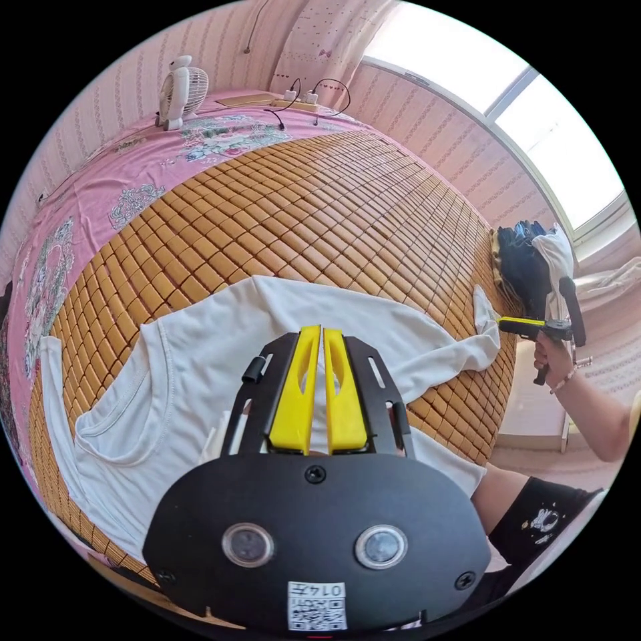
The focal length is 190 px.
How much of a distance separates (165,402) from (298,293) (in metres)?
0.205

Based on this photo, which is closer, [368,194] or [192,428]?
[192,428]

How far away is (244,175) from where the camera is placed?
27.4 centimetres

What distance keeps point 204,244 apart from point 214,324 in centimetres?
12.4

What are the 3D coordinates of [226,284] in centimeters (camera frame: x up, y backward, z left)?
(5.4, -21.3, 11.9)

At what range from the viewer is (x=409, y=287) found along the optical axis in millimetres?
291

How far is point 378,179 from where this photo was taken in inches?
14.73

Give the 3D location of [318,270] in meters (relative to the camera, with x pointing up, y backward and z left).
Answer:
(0.079, -0.253, 0.005)

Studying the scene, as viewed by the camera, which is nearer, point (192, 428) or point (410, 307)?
point (192, 428)

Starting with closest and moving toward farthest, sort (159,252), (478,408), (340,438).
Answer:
(340,438) < (159,252) < (478,408)

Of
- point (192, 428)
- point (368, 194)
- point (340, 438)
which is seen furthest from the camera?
point (368, 194)

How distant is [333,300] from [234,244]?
15.9cm

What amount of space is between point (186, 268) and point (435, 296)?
399 mm

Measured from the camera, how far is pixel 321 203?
0.966ft

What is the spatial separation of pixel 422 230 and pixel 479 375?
333 mm

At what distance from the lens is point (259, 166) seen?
28.9cm

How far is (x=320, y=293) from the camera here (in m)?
0.240

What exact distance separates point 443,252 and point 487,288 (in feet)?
0.595

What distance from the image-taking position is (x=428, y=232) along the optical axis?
36.2 cm

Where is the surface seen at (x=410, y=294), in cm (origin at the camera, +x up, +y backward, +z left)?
(5.5, -28.8, -14.5)

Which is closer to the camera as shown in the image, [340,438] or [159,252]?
[340,438]

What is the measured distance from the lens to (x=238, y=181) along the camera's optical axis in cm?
26.7

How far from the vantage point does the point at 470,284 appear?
0.357 metres
